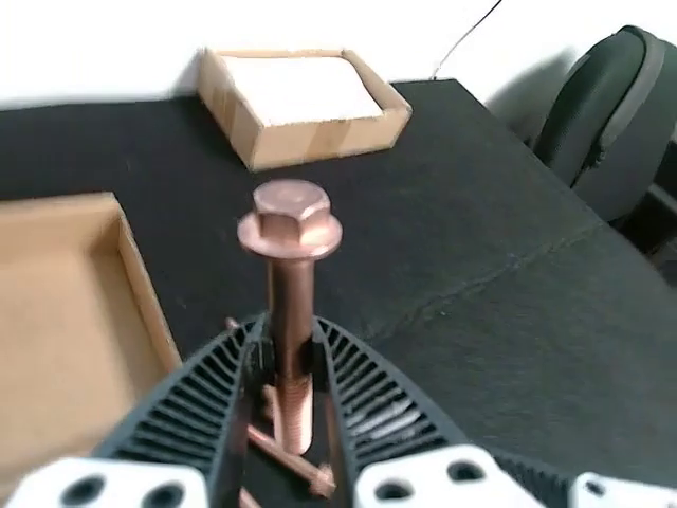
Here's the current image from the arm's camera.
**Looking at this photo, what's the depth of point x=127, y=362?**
29.1 centimeters

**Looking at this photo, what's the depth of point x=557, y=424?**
38.2 centimeters

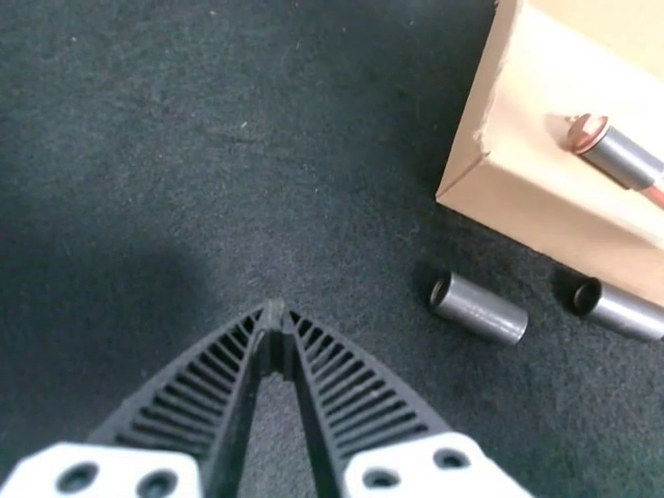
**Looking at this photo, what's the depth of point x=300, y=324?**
11.2 centimeters

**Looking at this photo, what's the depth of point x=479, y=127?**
16.7 centimeters

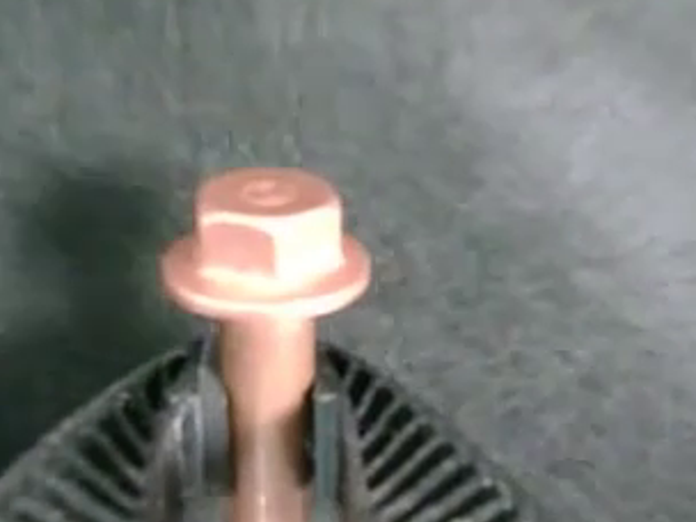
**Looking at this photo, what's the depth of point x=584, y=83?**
13.7 centimeters

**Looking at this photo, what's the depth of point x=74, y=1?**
13.3 centimeters

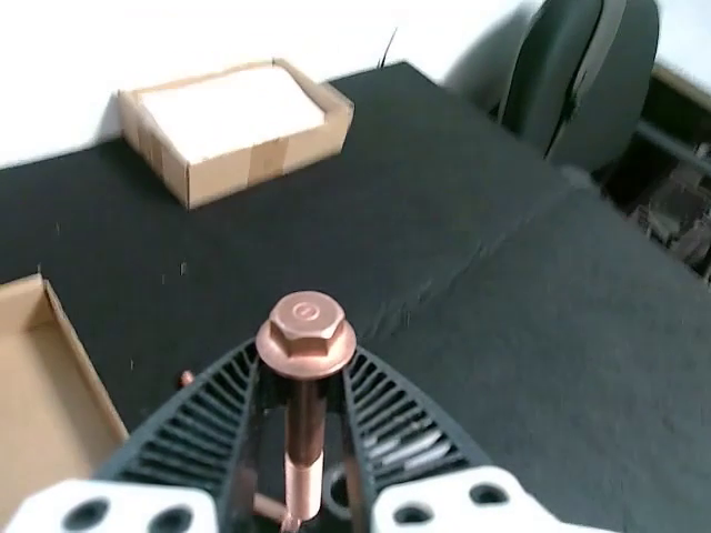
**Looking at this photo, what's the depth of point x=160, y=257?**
40.8 centimeters

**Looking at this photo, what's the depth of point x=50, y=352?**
33.5 centimeters

